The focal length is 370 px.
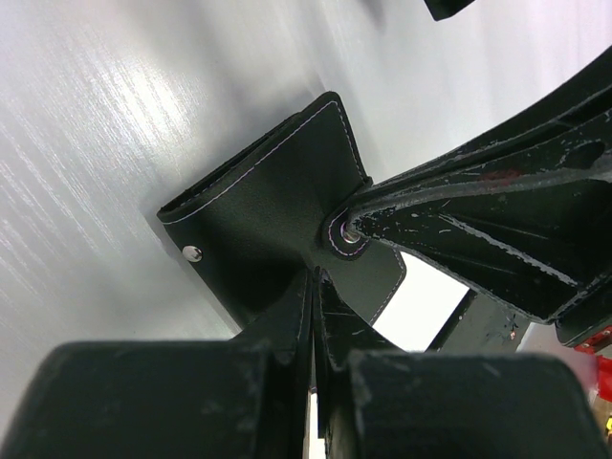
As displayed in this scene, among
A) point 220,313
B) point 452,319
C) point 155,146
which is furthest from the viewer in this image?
point 452,319

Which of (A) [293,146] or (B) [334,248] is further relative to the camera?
(B) [334,248]

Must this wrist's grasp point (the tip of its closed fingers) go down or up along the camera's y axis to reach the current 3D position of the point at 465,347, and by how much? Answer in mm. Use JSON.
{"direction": "down", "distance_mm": 72}

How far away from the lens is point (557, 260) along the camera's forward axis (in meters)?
0.120

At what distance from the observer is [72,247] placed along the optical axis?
10.6cm

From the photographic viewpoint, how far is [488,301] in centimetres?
30.2

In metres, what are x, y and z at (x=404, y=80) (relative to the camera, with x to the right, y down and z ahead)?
(0.049, -0.078, 0.194)

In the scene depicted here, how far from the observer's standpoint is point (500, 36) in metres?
0.257

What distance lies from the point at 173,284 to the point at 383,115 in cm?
12.9

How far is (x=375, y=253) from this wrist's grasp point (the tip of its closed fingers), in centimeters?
4.5

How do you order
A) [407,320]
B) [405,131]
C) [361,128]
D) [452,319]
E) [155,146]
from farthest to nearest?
[452,319] → [407,320] → [405,131] → [361,128] → [155,146]

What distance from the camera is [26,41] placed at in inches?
3.63

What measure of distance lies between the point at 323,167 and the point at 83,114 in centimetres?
8.2

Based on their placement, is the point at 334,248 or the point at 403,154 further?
the point at 403,154

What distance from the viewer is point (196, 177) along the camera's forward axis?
12.7cm

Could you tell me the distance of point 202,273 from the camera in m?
0.127

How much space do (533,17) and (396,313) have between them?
25.4cm

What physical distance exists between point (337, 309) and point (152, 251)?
0.211 feet

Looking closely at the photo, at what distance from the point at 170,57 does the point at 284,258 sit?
0.078 metres

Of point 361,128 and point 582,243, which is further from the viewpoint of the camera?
point 361,128

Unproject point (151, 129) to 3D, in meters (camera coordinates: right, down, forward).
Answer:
(-0.050, -0.031, 0.115)

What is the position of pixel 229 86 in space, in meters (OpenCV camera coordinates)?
(-0.029, -0.050, 0.130)

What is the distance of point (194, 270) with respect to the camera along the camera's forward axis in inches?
5.01

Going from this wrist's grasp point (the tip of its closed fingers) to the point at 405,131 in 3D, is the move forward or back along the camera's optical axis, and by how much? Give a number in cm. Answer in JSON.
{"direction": "forward", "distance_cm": 5.3}

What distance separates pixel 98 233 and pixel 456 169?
11.4cm

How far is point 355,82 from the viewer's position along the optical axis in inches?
6.73

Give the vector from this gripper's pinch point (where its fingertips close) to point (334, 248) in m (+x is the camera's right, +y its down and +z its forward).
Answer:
(0.009, -0.012, 0.009)
